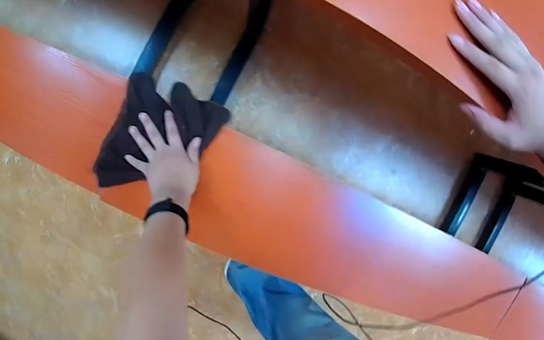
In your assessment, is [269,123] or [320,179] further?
[269,123]

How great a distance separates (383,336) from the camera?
1.184m

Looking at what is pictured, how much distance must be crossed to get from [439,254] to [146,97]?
0.718 m

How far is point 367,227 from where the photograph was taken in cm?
67.1

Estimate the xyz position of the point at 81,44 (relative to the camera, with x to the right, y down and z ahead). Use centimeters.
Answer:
(-55.7, -37.0, 82.6)

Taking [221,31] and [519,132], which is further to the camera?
[221,31]

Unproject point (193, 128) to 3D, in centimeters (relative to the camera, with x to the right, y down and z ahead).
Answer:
(-14.2, -7.6, 59.4)

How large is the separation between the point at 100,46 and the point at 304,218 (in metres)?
0.744

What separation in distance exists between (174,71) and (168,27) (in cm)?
13.4

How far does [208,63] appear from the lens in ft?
3.135

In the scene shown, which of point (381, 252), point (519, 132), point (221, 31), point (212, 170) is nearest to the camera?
point (519, 132)

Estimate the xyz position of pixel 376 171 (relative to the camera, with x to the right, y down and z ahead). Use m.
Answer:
(0.337, 0.005, 1.054)

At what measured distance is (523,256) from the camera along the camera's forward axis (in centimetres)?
122.0

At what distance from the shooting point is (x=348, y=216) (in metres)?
0.656

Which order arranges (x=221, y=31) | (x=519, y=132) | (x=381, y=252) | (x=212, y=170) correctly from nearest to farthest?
(x=519, y=132) < (x=212, y=170) < (x=381, y=252) < (x=221, y=31)

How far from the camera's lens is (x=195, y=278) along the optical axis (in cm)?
105.0

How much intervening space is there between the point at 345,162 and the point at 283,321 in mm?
541

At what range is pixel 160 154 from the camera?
1.874 ft

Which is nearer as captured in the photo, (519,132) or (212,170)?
(519,132)

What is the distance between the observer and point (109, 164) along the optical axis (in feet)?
1.915

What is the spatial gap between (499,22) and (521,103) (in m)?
0.085

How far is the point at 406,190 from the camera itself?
1071 millimetres

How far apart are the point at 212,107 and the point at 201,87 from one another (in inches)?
14.38
